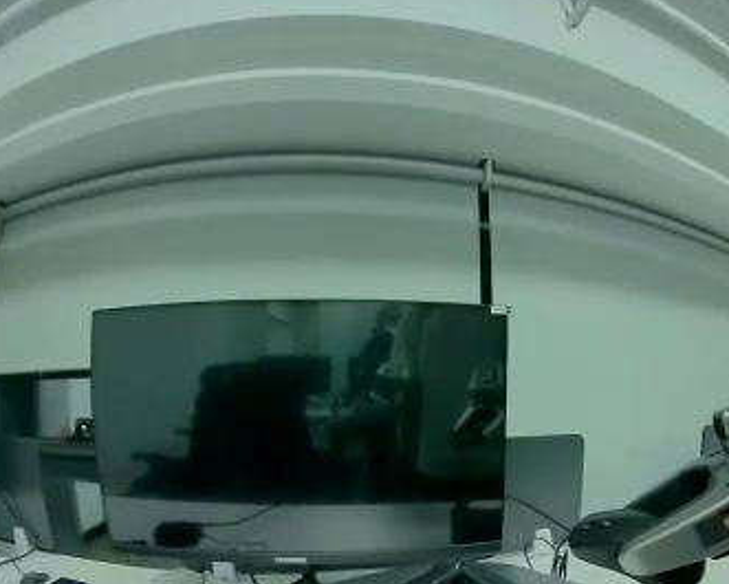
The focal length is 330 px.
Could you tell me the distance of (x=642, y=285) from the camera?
905mm

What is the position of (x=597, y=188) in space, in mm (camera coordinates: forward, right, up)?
(981, 753, 401)

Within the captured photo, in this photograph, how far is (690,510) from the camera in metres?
0.107

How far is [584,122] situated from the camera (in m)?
0.852

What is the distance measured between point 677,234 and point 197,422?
1.570 metres

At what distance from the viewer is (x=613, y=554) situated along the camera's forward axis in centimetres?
14.0

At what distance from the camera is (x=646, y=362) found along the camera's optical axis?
821 mm

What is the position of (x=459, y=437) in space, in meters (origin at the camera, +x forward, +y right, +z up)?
(0.402, 0.123, -0.193)

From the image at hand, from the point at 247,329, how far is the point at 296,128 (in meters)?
0.709

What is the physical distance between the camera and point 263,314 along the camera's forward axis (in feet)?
1.517

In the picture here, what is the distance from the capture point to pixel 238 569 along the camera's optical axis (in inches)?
18.63

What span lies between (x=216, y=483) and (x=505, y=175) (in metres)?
1.067

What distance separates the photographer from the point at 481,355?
43.1 centimetres

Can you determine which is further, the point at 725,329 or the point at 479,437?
the point at 725,329

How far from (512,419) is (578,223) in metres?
0.686

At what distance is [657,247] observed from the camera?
95.1cm

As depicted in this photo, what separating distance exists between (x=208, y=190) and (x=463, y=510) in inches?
42.78

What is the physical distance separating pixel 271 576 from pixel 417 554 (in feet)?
0.998

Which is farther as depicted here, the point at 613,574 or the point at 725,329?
the point at 725,329

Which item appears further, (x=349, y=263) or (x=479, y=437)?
(x=349, y=263)

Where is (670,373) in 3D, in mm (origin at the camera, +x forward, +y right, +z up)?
(805, 1024, -213)
